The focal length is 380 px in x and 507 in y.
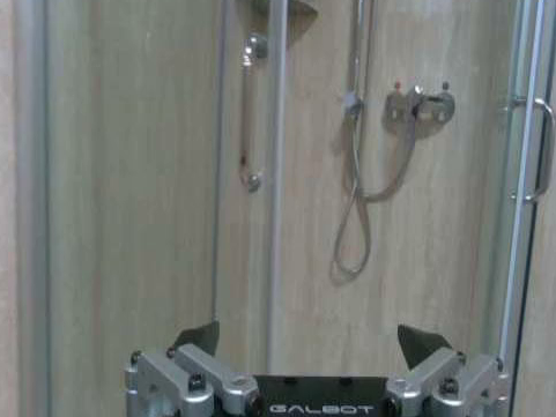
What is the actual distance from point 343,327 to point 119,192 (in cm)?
82.8

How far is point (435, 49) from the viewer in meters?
1.17

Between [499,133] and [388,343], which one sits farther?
[388,343]

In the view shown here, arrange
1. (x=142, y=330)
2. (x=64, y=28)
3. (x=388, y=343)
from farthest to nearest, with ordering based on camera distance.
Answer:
(x=388, y=343)
(x=142, y=330)
(x=64, y=28)

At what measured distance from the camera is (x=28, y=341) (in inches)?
27.45

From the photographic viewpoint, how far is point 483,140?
1.13 m

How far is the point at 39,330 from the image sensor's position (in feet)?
2.32

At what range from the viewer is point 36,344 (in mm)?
708

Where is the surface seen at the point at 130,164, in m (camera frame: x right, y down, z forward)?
(-0.328, -0.074, 0.859)

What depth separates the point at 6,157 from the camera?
63.7 centimetres

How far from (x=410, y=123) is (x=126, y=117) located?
2.688ft

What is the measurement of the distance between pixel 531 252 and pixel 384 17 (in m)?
0.71

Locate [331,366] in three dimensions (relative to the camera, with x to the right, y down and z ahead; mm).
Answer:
(193, 423, 1348)

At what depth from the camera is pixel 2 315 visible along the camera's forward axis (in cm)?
65.4

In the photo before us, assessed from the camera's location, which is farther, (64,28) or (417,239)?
(417,239)

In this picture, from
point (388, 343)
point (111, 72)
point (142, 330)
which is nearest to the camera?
point (111, 72)

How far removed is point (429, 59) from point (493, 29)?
0.18m

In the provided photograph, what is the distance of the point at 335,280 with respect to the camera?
1.32 meters

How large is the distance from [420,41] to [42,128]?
40.92 inches

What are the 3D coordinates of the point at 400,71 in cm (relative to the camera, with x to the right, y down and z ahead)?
(39.7, -33.3, 120.8)

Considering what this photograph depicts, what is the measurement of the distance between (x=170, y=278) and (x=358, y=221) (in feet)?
2.06

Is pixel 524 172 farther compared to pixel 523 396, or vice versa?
pixel 523 396

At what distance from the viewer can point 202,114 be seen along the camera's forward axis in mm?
1103
